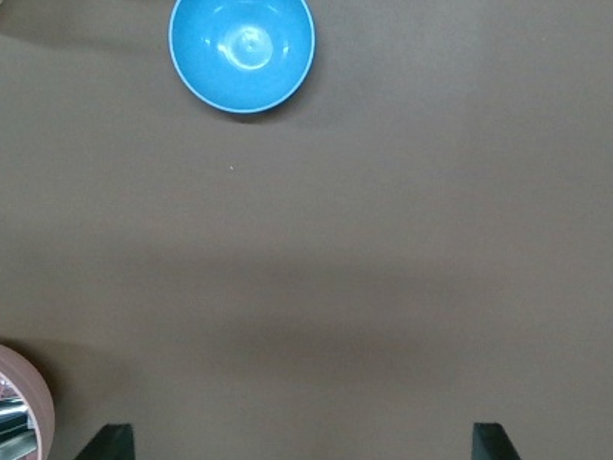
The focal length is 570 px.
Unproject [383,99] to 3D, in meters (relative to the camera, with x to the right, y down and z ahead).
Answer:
(0.079, -0.133, 0.578)

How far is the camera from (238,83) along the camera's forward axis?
0.569 metres

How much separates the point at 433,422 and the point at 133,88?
0.483 metres

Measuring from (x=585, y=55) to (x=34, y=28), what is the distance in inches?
21.93

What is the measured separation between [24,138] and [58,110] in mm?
47

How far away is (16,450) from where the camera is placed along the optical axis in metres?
0.615

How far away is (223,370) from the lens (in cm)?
64.0

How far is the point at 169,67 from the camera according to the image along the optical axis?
0.583 m

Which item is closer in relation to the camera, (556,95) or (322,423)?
(556,95)

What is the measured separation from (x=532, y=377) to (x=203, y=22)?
1.672ft

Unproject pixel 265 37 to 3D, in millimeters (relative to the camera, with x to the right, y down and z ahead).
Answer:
(-40, -189, 562)

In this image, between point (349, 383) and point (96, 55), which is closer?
point (96, 55)

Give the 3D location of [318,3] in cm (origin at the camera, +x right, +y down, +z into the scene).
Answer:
(1.2, -22.5, 56.5)

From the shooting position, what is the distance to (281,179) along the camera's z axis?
0.598 m

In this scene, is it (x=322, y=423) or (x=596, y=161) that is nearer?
(x=596, y=161)

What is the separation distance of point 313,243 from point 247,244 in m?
0.070

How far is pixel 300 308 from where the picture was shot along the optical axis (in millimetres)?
623

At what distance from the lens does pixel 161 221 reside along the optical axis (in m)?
0.613

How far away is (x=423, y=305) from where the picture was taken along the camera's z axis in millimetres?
615

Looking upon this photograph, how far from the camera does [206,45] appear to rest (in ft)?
1.830

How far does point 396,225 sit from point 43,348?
40.8 centimetres
